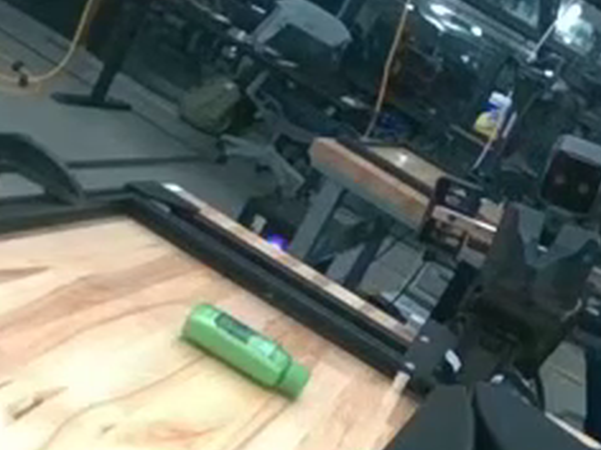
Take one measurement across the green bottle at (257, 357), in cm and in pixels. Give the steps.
Actual size ≈ 9.9 cm
Endpoints: (188, 315), (304, 385)
Size in pixels = √((304 - 188)² + (385 - 315)²) = 135 px
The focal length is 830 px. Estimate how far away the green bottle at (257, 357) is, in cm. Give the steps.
Depth = focal length × actual size / size in pixels = 830 × 9.9 / 135 = 60.9 cm
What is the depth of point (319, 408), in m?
0.625
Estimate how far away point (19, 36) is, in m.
4.844
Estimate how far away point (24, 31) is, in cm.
482.6
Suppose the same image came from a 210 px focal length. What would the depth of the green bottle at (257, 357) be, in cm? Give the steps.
Depth = focal length × actual size / size in pixels = 210 × 9.9 / 135 = 15.4 cm
